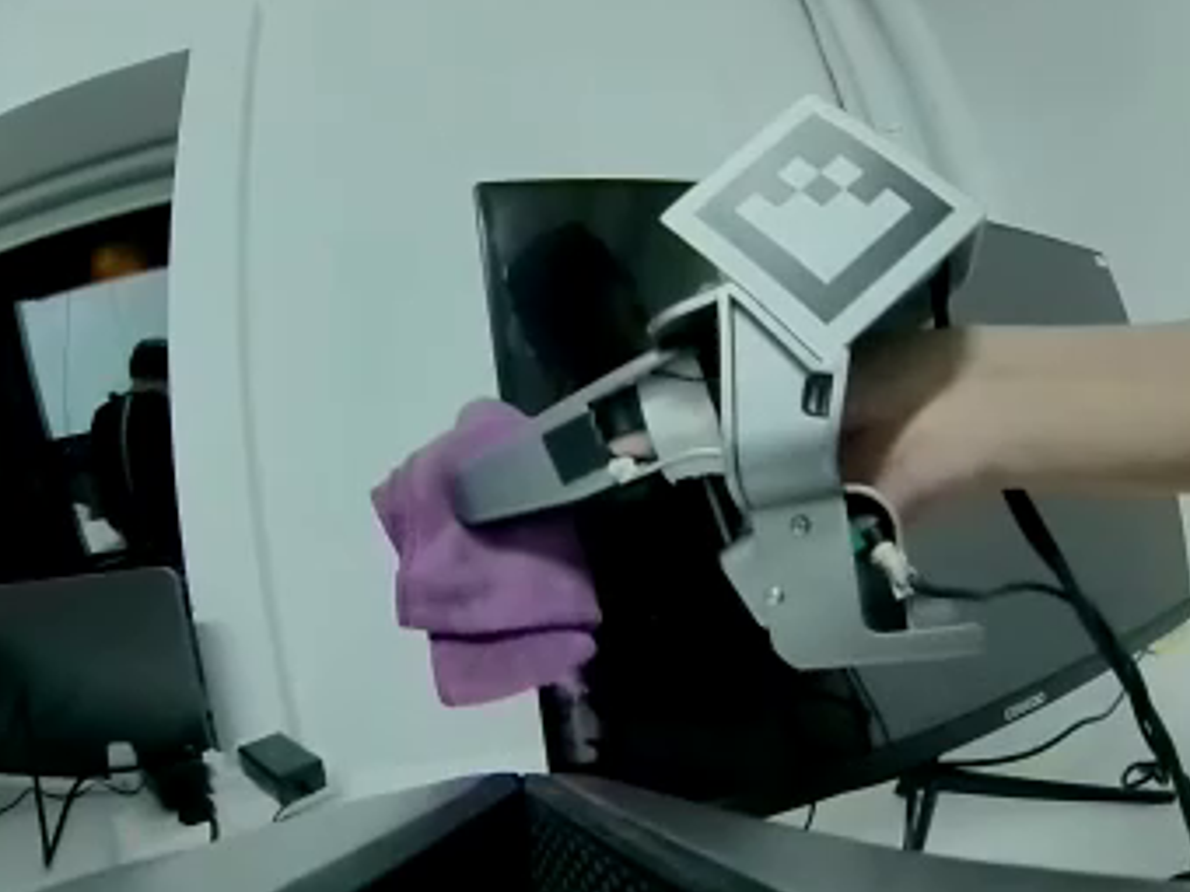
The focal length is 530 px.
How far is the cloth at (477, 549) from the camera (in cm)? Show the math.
Physical size ≈ 11.1 cm
Edges: (440, 436), (525, 691)
Size in the image = √((525 − 440)² + (691 − 436)²) = 269 px
Distance = focal length × physical size / size in the image = 530 × 11.1 / 269 = 21.9 cm
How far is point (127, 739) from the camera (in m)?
0.503
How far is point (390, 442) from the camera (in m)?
0.647
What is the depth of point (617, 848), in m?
0.077
